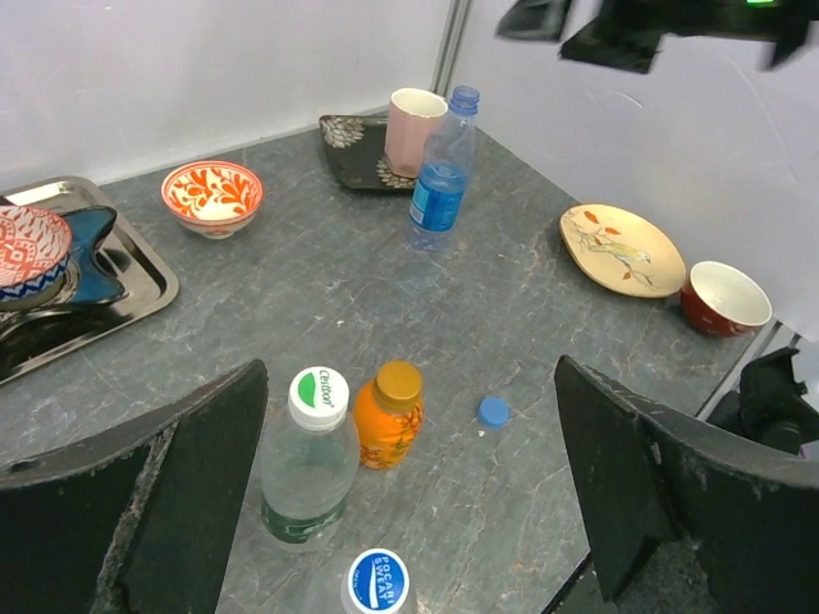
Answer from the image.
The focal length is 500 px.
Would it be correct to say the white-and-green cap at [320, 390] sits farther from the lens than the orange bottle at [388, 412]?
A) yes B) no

B

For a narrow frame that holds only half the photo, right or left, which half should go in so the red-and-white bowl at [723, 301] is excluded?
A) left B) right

A

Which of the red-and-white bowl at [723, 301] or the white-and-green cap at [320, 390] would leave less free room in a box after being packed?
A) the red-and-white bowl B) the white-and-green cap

A

